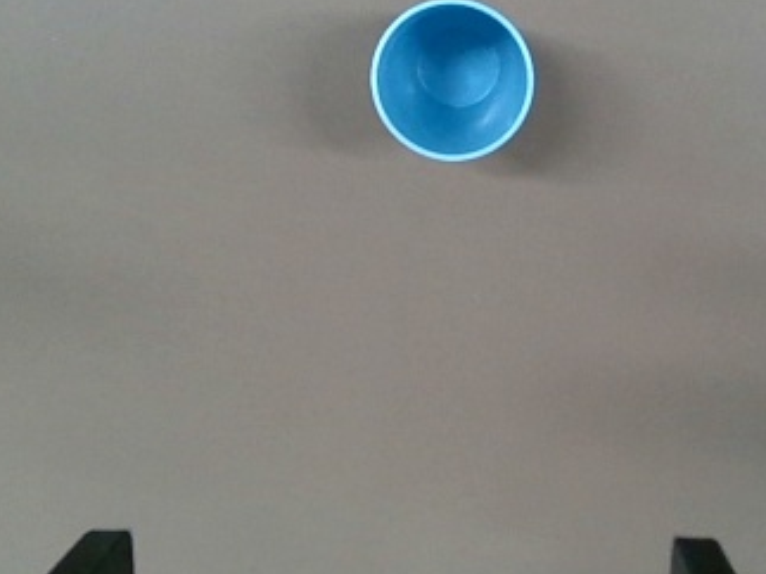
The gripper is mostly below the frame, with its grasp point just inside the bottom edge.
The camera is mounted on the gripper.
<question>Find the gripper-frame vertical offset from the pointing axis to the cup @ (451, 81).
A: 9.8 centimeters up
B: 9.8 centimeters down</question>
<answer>A</answer>
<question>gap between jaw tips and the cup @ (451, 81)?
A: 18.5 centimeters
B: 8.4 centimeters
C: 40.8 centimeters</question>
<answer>C</answer>
